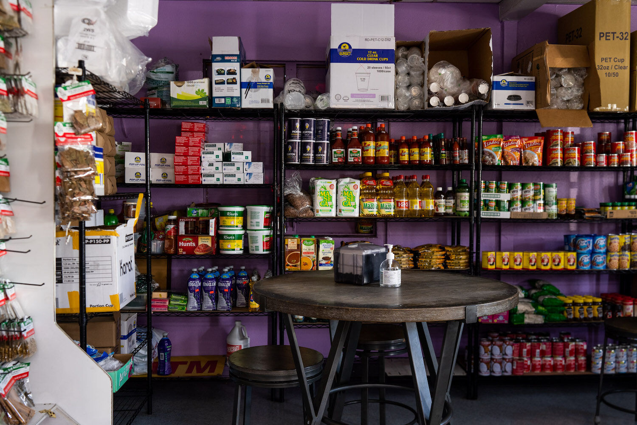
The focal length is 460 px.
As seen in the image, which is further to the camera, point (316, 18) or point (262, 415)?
point (316, 18)

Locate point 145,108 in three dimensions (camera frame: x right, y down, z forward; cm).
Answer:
(-114, -68, 304)

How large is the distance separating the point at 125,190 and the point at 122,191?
0.12 ft

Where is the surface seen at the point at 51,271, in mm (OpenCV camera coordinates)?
(-1156, 256, 2006)

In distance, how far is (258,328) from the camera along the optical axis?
12.7ft

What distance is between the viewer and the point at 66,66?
210cm

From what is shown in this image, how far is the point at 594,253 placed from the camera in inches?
143

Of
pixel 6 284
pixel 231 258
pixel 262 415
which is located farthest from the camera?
pixel 231 258

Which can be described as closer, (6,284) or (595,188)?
(6,284)

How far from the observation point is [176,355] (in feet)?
12.7

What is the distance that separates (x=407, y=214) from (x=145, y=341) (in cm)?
209

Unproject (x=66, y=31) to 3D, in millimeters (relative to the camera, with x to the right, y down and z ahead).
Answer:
(-1165, -834, 2141)

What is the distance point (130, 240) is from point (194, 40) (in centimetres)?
187

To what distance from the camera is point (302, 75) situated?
385cm

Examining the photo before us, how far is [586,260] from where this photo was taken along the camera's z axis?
3.62m

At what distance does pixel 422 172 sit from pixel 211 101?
5.91 feet

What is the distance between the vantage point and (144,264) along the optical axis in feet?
11.8

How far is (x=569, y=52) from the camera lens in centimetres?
335

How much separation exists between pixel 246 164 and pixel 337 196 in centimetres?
72

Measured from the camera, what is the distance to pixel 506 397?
11.4ft

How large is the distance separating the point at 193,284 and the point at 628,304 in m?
3.37

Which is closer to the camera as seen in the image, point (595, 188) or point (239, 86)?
point (239, 86)

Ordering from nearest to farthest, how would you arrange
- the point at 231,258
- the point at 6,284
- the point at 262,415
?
the point at 6,284, the point at 262,415, the point at 231,258
